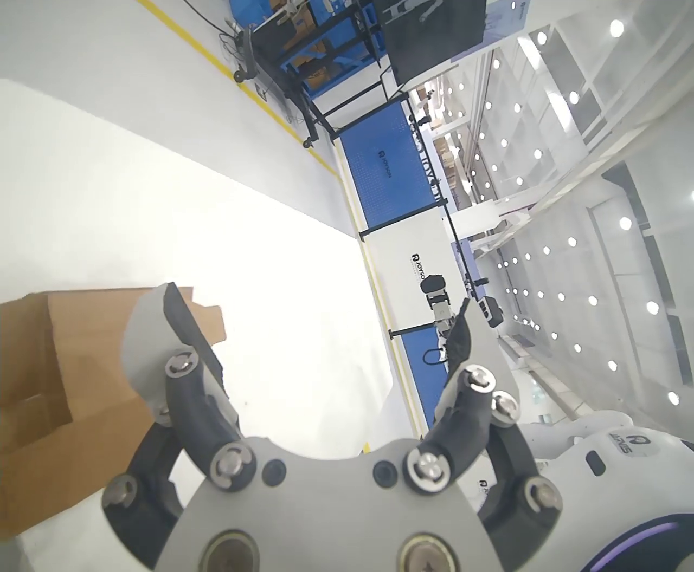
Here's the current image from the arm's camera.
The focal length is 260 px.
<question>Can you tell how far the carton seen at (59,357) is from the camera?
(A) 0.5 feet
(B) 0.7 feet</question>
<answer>A</answer>
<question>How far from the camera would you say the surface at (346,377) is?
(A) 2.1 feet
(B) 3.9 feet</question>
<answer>A</answer>
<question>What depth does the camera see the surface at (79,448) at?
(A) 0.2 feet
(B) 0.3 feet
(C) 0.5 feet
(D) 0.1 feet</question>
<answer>C</answer>
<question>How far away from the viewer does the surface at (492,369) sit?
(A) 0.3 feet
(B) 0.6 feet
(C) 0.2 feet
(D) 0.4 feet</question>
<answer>A</answer>
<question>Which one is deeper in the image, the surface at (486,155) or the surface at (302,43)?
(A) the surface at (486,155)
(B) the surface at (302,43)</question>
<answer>A</answer>
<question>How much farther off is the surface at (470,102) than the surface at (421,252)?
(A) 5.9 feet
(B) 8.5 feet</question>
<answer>A</answer>
